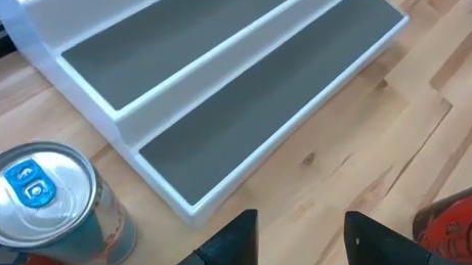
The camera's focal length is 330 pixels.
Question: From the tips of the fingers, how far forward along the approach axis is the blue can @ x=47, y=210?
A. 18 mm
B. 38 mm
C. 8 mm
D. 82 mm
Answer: B

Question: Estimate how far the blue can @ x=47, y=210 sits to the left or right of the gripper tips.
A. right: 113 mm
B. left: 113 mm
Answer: B

